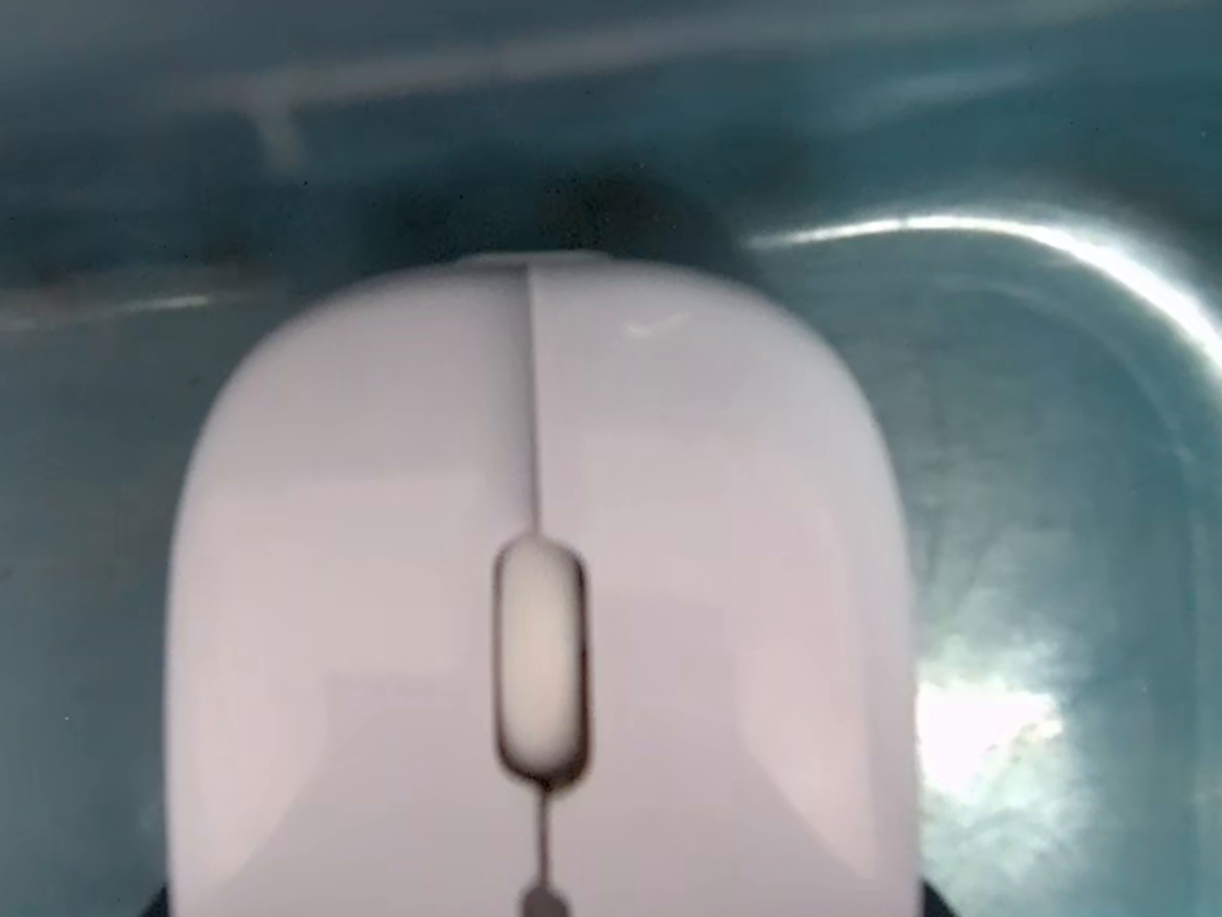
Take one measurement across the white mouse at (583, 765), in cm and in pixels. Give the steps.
Real size: about 5.3 cm
Edge pixels: (167, 765), (914, 765)
Size in pixels = 914 - 167 = 747 px
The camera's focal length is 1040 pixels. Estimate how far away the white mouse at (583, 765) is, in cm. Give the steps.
Distance from the camera = focal length * real size / size in pixels = 1040 * 5.3 / 747 = 7.4 cm
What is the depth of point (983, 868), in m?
0.10
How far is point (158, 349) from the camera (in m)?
0.09
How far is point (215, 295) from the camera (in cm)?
8.9
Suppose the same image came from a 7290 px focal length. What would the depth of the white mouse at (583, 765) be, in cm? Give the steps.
Distance from the camera = focal length * real size / size in pixels = 7290 * 5.3 / 747 = 51.7 cm
